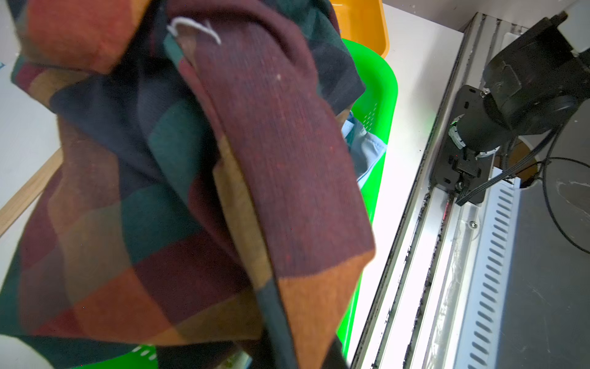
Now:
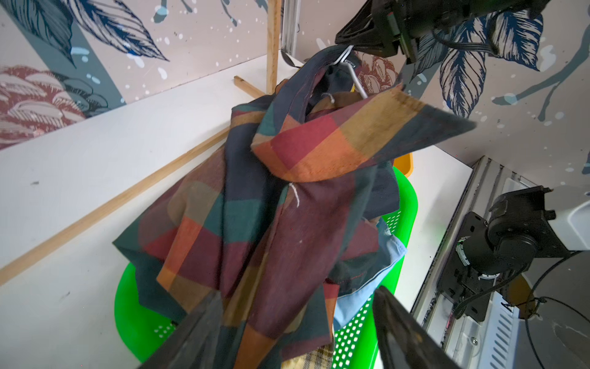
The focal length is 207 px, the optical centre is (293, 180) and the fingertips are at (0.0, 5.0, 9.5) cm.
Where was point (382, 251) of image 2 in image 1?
[357, 156]
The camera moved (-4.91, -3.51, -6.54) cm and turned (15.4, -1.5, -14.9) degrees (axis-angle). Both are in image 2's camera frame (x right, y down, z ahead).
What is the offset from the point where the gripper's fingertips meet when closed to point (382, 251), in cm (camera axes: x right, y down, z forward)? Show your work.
Match in image 1: (357, 156)
Lens distortion: small
Corrected for the turn = (357, 156) rotated by (-15.4, 1.5, 14.9) degrees = (361, 230)
Shift in x = 361 - 382 = -21 px
Pixels from centre = 361 - 293 = 68 px
Depth = (focal length * move right - pixels from centre * move ahead) / shift = (207 * (-4.91) - 68 * (-6.54)) / (-21) = (-1016.37 - (-444.72)) / (-21) = -571.65 / (-21) = 27.2 cm
Right of the camera ~ 11.7 cm
Down from the camera ~ 8.7 cm
Offset = (right, down, depth) - fingertips = (11.7, 8.7, 27.2) - (0.0, 5.0, 9.5) = (11.7, 3.7, 17.7) cm
If I closed now, would that point be between the fingertips? no
